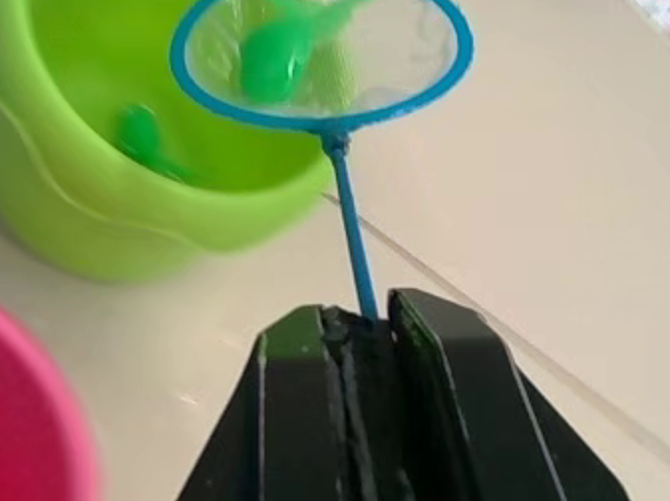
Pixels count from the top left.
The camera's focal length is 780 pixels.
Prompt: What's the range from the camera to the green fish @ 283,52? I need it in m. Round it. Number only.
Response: 0.21

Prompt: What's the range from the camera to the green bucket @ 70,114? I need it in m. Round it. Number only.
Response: 0.20

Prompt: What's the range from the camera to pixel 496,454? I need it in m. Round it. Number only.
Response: 0.06

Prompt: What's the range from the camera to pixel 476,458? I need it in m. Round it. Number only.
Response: 0.06

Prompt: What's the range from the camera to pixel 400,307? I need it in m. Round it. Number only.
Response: 0.09

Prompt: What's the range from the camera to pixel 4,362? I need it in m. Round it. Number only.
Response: 0.18

